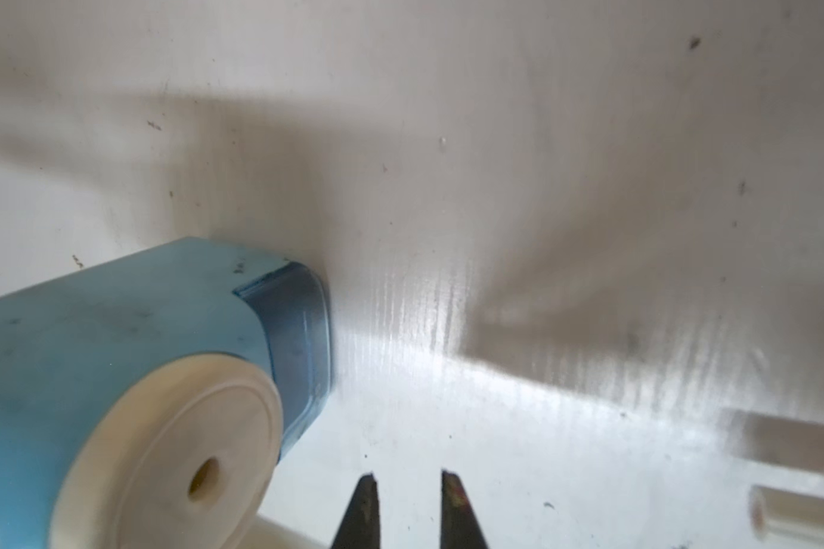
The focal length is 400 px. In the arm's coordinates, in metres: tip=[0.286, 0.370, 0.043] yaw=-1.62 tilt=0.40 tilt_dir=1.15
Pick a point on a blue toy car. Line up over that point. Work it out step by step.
Blue toy car: at (293, 326)
Where the gripper would land: (445, 414)
Gap right in the image: about -0.041 m
Gap up in the image: about 0.030 m
Image right, in the arm's axes = (cos(yaw), sin(yaw)) = (cos(-1.62), sin(-1.62)) = (-0.049, -0.999)
Image up, in the arm's axes = (-sin(yaw), cos(yaw)) = (0.999, -0.049)
Move = gap right * image right + gap up * image up = -0.041 * (-0.049, -0.999) + 0.030 * (0.999, -0.049) = (0.032, 0.039) m
Goal = tip + move = (0.286, 0.370) + (0.032, 0.039) = (0.318, 0.409) m
Length of the move = sqrt(0.032^2 + 0.039^2) = 0.050 m
Lined up already (within 0.02 m)? 0.050 >= 0.02, so no
